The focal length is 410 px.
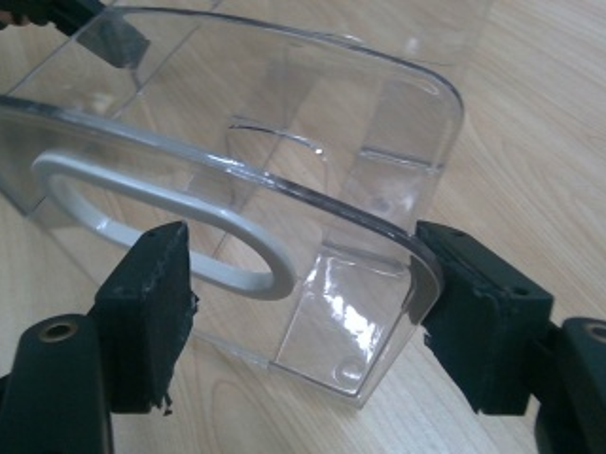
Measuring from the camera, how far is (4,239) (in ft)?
0.792

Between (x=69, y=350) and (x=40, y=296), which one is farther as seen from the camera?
(x=40, y=296)

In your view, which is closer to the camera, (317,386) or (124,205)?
(317,386)

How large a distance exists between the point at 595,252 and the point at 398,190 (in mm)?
111

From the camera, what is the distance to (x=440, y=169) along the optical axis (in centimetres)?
27.5

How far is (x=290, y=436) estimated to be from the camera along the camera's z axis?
0.186 metres

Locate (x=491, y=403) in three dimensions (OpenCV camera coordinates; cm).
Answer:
(3.3, 3.1, 7.6)

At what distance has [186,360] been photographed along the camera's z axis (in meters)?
0.203

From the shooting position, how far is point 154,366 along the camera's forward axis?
7.0 centimetres

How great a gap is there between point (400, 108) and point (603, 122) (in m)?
0.136

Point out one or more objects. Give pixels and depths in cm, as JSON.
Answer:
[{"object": "end panel", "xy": [309, 248], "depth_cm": 24.0}]

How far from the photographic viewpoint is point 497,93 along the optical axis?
31.8cm

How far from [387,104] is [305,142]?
2.80 inches

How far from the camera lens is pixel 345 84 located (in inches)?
12.68

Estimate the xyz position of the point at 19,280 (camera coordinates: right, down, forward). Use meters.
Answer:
(-0.166, 0.032, 0.226)

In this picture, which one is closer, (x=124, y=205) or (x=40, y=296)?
(x=40, y=296)

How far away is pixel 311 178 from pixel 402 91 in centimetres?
11.0

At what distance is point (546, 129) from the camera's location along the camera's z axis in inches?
11.68
